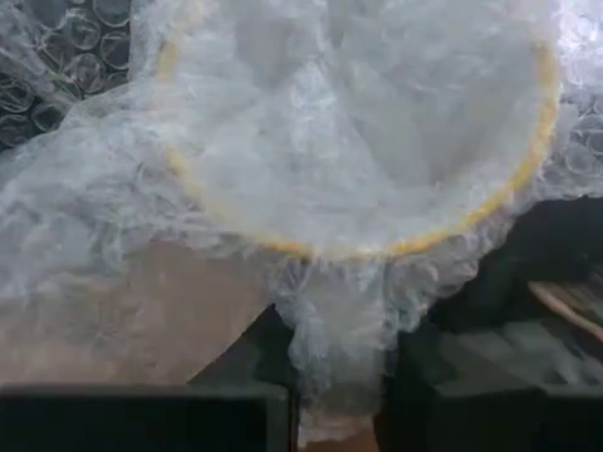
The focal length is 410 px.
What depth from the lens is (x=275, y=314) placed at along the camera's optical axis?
0.082 m

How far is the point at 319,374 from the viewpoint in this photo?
75mm

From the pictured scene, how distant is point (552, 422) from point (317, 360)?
4.4cm

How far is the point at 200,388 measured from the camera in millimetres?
34

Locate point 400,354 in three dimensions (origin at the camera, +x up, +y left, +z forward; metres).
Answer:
(-0.022, -0.017, 0.070)

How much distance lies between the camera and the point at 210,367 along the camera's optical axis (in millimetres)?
62

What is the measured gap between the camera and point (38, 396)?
1.30 inches

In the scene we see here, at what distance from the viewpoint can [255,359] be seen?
2.50 inches

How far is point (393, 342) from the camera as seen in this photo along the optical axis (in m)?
0.074

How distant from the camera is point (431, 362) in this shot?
6.4 cm

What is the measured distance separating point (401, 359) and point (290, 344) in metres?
0.019

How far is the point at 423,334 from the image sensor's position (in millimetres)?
75

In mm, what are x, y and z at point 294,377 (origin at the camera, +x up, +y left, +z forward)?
(-24, 1, 63)

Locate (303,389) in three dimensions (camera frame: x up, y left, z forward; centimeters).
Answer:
(-2.9, 0.0, 7.3)
